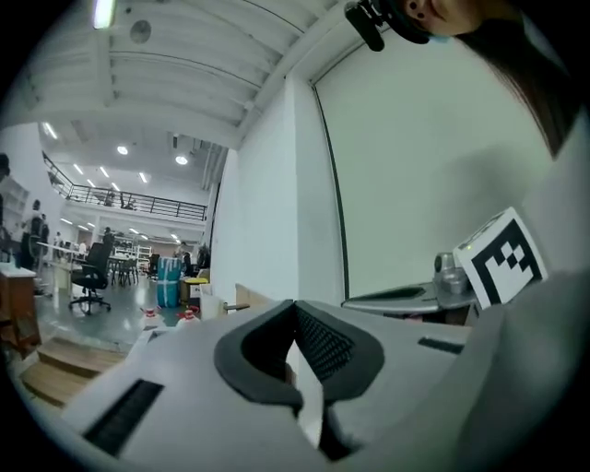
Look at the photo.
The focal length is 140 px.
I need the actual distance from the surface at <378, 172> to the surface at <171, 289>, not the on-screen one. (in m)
about 3.086 m

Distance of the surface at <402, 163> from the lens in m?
about 0.406 m

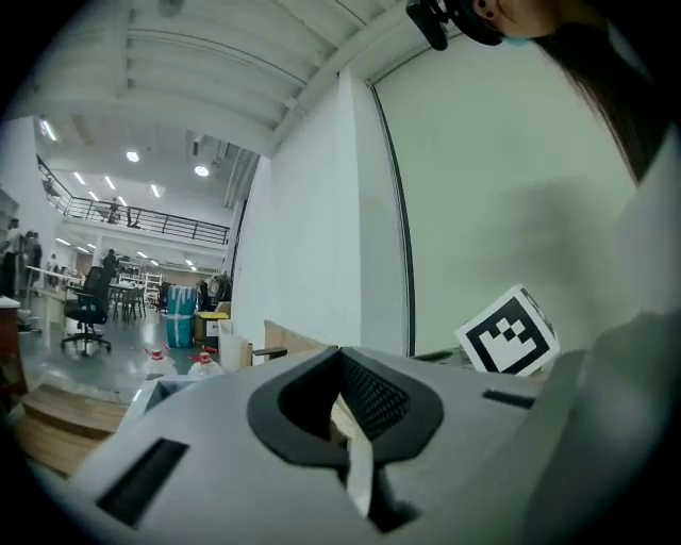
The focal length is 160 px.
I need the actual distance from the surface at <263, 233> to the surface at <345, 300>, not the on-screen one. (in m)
about 1.019 m

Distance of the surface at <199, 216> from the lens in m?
about 4.482 m

